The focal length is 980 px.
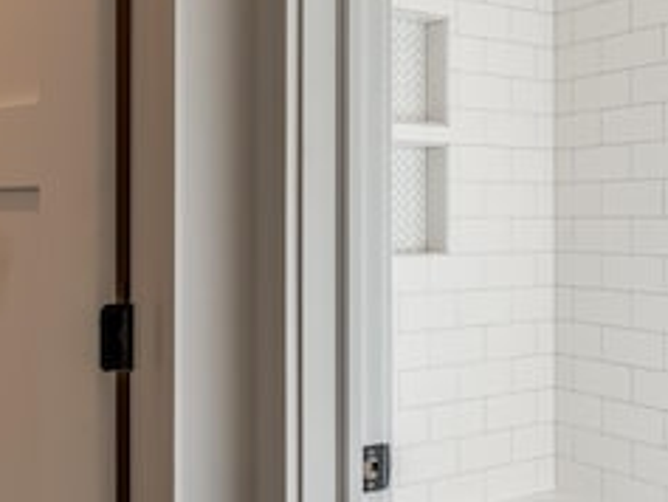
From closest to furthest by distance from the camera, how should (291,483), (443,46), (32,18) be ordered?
(291,483), (32,18), (443,46)

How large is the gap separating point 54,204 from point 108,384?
239 millimetres

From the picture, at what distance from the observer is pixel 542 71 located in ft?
10.4

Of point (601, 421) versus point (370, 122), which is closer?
point (370, 122)

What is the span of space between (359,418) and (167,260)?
0.91ft

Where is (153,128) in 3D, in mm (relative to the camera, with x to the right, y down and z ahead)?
(-207, -140, 1103)

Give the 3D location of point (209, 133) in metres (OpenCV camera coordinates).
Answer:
(-0.14, -0.13, 1.09)

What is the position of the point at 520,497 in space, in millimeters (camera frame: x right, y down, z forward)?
(589, 782, 3170)

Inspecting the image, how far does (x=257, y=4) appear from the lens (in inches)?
43.2

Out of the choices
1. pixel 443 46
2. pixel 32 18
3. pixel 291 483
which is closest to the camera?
pixel 291 483

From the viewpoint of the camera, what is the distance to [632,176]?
9.70 ft

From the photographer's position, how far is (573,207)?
10.3 feet

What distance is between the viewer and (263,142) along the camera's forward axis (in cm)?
109

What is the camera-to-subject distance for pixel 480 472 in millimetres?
3080

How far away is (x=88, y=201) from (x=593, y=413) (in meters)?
2.30

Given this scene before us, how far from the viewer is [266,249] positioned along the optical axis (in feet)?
3.57

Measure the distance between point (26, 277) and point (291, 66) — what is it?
0.48 m

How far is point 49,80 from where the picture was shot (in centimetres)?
123

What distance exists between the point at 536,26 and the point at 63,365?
2330mm

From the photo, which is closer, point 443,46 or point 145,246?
point 145,246

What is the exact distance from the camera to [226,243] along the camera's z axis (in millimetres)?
1099

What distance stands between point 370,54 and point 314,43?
0.07m

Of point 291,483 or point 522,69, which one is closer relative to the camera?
point 291,483
